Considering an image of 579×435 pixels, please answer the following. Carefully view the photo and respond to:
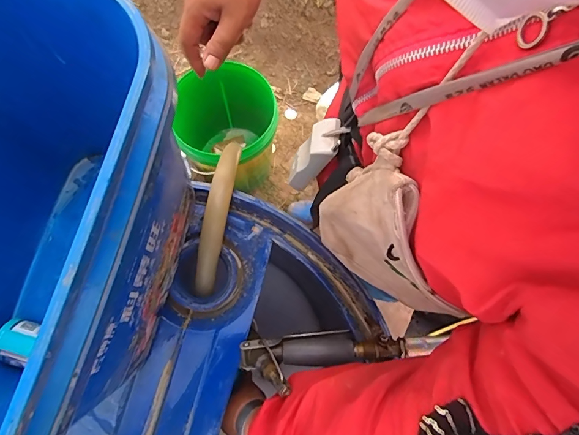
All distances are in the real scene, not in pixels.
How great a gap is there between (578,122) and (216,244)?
0.37 m

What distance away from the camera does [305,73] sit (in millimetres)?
1642

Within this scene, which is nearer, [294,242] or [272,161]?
[294,242]

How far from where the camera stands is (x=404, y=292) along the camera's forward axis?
0.38 meters

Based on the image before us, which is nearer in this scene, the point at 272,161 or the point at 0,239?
the point at 0,239

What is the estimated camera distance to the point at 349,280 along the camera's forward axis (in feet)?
1.48

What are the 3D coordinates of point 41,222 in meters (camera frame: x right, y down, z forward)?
(-0.286, 0.005, 0.427)

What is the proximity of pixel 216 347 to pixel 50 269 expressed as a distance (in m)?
0.21

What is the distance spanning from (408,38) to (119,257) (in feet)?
0.66

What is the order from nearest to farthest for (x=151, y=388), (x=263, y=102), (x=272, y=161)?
(x=151, y=388) < (x=263, y=102) < (x=272, y=161)

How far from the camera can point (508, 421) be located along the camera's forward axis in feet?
0.56

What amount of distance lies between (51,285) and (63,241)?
5.1 centimetres

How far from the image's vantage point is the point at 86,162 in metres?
0.45

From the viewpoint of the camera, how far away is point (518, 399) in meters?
0.17

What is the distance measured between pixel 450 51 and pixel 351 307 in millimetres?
334

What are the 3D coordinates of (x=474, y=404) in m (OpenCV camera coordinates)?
(0.096, 0.096, 0.191)

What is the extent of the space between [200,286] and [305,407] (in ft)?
0.62

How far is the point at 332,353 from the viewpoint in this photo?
42.5 cm

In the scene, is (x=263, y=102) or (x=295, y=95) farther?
(x=295, y=95)

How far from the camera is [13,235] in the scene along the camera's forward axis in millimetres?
394

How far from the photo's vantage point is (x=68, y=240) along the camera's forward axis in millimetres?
440

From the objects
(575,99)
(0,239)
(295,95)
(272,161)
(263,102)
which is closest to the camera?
(575,99)

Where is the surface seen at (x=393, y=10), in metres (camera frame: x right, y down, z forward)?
(0.061, -0.121, 0.216)
